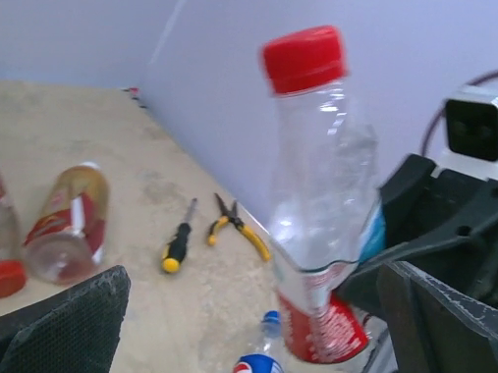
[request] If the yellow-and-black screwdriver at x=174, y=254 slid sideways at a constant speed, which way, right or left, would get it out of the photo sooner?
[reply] left
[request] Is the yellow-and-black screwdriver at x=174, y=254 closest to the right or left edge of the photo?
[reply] left
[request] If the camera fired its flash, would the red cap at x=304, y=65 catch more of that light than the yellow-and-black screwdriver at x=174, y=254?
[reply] yes
